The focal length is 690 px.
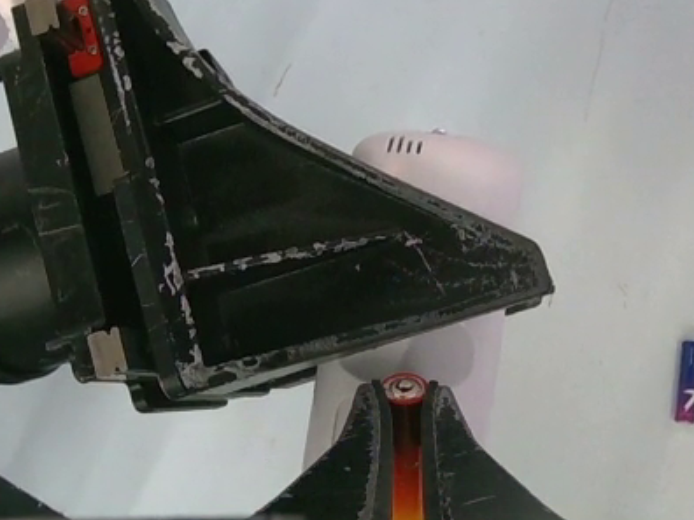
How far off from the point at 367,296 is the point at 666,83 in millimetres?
328

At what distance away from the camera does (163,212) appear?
0.15m

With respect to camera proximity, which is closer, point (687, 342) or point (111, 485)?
point (687, 342)

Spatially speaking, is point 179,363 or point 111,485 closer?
point 179,363

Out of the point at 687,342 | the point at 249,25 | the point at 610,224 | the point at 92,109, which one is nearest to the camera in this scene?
the point at 92,109

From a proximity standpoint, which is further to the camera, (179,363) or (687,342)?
(687,342)

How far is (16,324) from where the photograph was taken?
0.17 m

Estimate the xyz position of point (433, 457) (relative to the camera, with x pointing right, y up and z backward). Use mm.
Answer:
(13, -29, -99)

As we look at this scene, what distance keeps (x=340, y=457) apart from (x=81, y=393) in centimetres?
38.7

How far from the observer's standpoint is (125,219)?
0.15 m

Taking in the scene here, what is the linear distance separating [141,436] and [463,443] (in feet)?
1.17

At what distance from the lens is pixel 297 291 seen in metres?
0.16

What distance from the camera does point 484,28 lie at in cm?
45.2

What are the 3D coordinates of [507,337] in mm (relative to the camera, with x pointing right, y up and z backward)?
(90, -43, -375)

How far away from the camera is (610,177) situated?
0.39 m

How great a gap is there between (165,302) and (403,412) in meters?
0.06

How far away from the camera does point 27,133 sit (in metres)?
0.16

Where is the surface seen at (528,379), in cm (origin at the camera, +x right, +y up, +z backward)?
(9.9, -6.5, -36.3)

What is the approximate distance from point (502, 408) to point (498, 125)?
0.17 metres

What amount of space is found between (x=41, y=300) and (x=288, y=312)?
60 millimetres

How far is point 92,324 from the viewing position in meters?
0.14

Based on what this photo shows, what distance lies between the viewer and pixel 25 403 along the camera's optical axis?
456 millimetres

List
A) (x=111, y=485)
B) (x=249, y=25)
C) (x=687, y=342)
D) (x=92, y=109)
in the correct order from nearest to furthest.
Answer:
(x=92, y=109) < (x=687, y=342) < (x=111, y=485) < (x=249, y=25)
